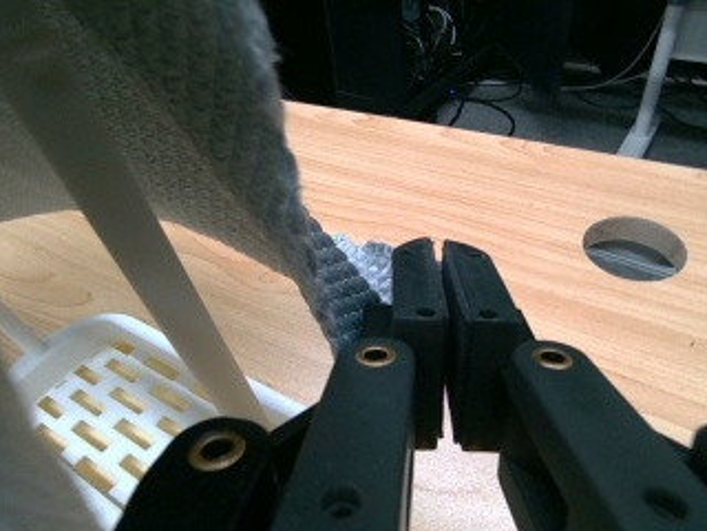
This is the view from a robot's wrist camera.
### How far off is the surface at (478, 388) from whoever took this picture?
[A] 77 millimeters
[B] 123 millimeters
A

### What's the z-distance of the surface at (484, 122) from the camera?
[A] 342 millimeters
[B] 1565 millimeters
[C] 943 millimeters
[D] 568 millimeters
B

### What's the depth to the surface at (447, 470)?
[A] 377 millimeters
[B] 175 millimeters
B

### in the picture how much farther away the surface at (177, 383) is than the surface at (597, 501)
[A] 166 millimeters
[B] 281 millimeters
A

### Guess how far the surface at (577, 27) is from the lens.
[A] 2277 millimeters
[B] 1624 millimeters
[C] 1158 millimeters
B

